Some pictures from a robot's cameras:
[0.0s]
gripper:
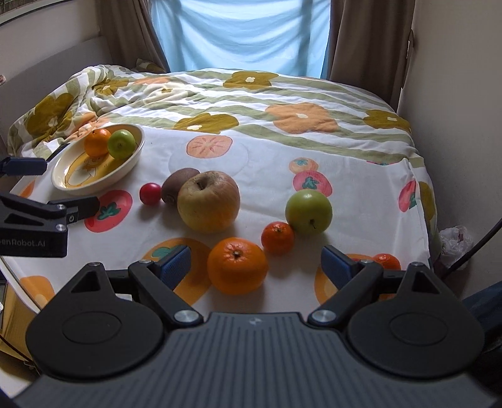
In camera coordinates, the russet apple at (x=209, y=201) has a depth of 238 millimetres.
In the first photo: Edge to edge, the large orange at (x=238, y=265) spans 57 millimetres.
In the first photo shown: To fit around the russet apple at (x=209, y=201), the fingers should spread 71 millimetres.
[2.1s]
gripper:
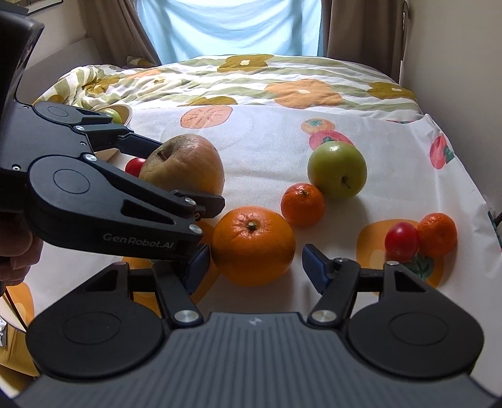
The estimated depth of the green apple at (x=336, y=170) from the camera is 184 millimetres.
